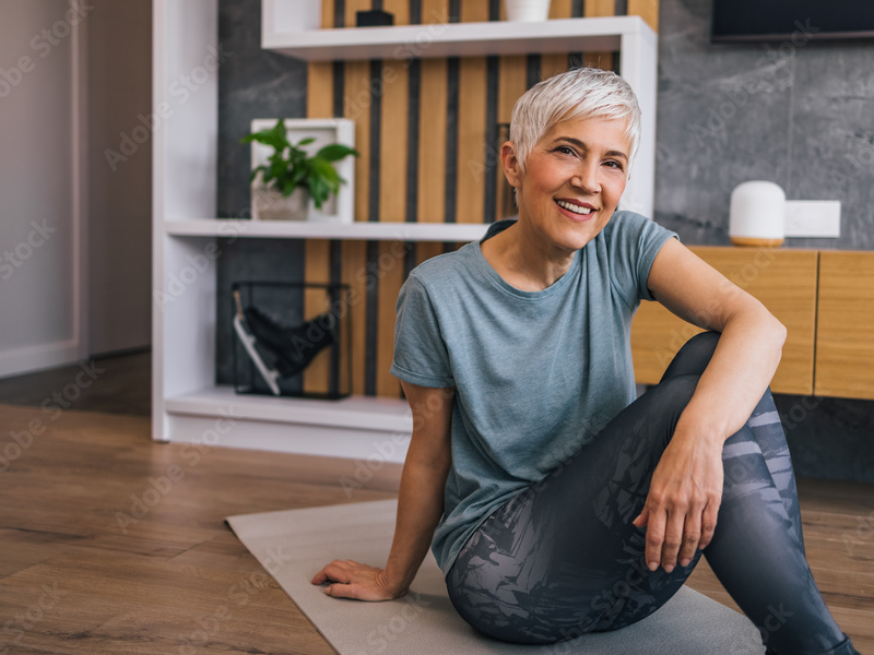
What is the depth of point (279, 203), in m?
2.928
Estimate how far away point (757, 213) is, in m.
2.478
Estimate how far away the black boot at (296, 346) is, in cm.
303.9
